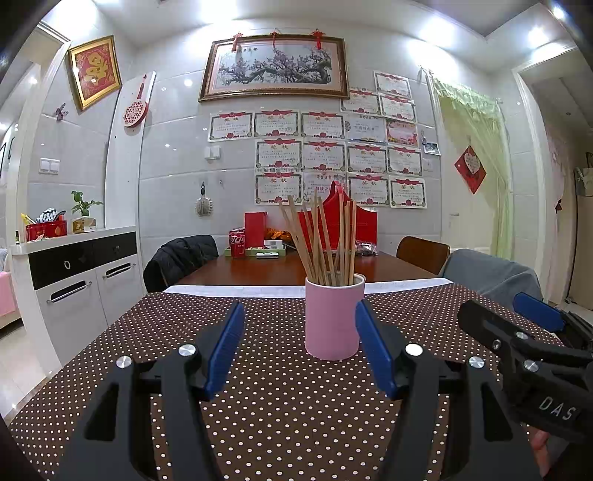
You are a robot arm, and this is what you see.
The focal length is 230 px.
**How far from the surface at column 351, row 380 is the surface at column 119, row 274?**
~1412 millimetres.

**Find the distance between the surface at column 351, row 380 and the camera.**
~239 millimetres.

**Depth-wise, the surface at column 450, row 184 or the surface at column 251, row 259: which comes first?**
The surface at column 251, row 259.

